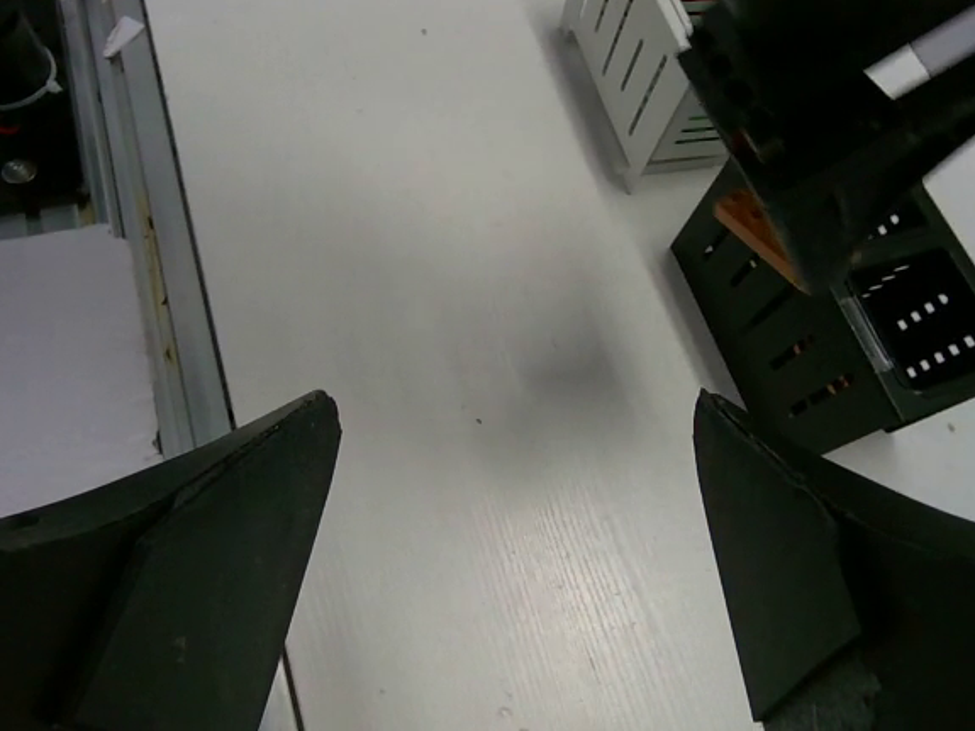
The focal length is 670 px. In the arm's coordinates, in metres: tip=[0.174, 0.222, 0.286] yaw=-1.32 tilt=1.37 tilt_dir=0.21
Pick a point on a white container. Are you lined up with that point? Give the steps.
White container: at (635, 2)
Where the gripper would land if it went straight down: (437, 572)
Error right in the picture ~ 0.100 m
Error up in the picture ~ 0.371 m
Picture right, in the arm's axes = (cos(yaw), sin(yaw)) = (cos(-1.32), sin(-1.32)) = (0.248, -0.969)
Picture up, in the arm's axes = (-sin(yaw), cos(yaw)) = (0.969, 0.248)
Move = error right * picture right + error up * picture up = 0.100 * (0.248, -0.969) + 0.371 * (0.969, 0.248) = (0.384, -0.005) m
Goal = tip + move = (0.174, 0.222) + (0.384, -0.005) = (0.558, 0.217) m
Distance to move = sqrt(0.384**2 + (-0.005)**2) = 0.384 m
Lined up (within 0.02 m)? 0.384 >= 0.02, so no
